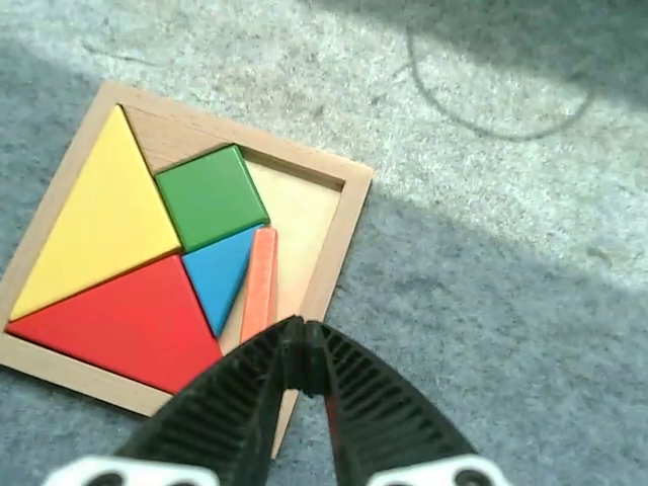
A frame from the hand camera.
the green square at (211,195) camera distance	18 cm
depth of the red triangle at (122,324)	17 cm
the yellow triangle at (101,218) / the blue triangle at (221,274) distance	5 cm
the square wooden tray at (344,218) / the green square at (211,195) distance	5 cm
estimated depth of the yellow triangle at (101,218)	18 cm
